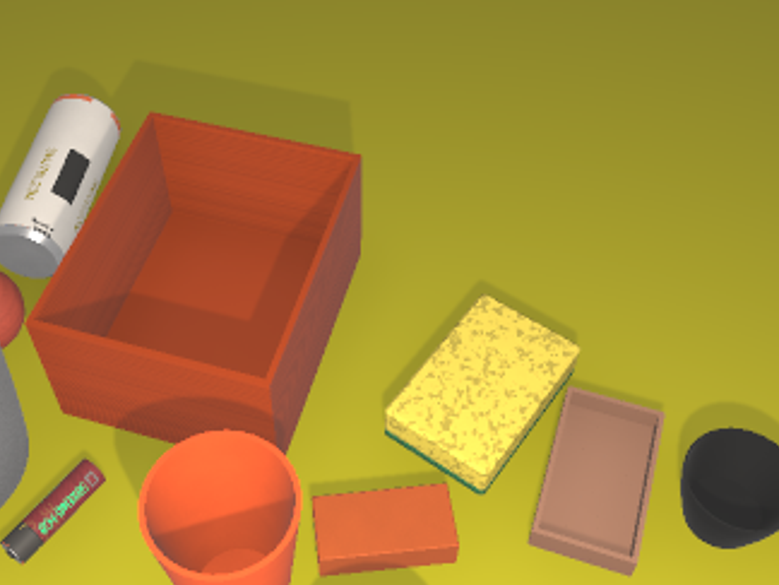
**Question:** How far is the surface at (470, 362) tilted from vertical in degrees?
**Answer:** 90

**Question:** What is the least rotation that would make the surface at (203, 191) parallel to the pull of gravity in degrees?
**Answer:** 0

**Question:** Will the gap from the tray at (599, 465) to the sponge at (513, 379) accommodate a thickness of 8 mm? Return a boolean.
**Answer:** false

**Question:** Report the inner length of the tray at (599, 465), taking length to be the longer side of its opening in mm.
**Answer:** 93

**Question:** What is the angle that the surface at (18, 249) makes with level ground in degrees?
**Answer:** 90

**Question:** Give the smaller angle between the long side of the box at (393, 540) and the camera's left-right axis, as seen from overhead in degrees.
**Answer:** 8

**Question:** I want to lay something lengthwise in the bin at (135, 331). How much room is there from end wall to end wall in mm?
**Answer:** 167

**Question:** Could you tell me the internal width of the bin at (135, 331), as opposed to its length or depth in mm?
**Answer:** 134

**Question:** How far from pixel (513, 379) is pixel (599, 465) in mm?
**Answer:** 70

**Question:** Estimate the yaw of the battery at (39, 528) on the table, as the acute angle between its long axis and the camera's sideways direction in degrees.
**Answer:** 54

